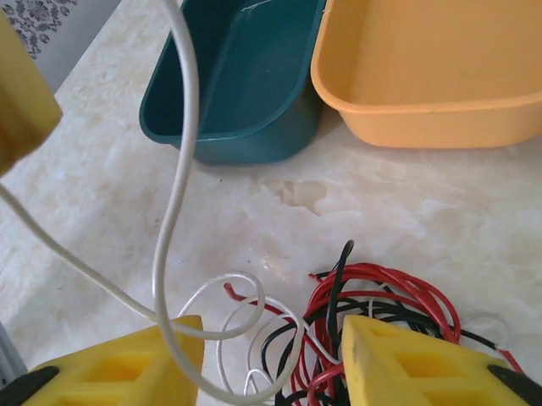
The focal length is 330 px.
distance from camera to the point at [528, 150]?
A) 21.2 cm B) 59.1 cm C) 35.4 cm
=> A
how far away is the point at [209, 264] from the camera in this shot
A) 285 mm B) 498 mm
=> A
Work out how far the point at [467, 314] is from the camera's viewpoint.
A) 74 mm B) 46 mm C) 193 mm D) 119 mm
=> C
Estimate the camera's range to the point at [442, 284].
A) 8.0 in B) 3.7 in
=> A
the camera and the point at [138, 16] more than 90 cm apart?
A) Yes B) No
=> B
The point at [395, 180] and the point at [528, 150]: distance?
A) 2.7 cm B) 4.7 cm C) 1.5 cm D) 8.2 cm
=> D
